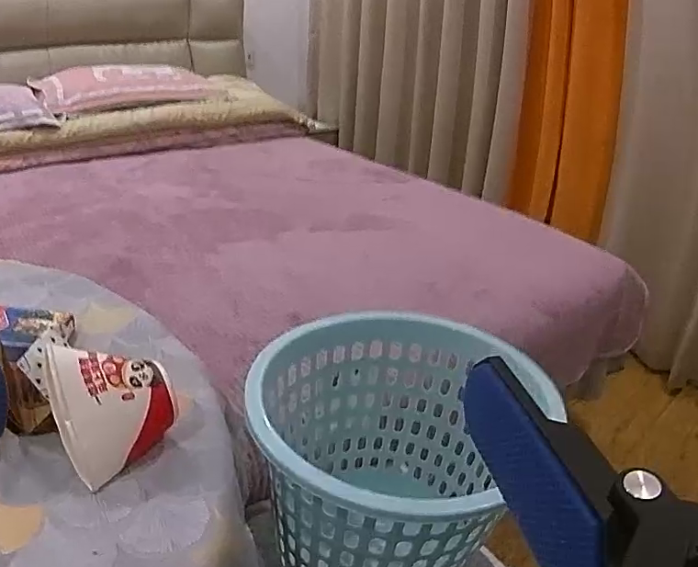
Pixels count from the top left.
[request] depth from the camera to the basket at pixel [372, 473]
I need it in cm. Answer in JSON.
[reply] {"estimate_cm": 63.3}
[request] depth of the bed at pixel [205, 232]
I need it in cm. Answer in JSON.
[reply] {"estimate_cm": 118.5}
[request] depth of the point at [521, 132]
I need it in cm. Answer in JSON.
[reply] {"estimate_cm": 199.4}
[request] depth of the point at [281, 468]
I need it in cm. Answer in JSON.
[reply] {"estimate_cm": 37.8}
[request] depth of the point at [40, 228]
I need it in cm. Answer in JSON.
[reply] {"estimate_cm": 110.8}
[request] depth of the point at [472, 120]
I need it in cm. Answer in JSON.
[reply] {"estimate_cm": 212.9}
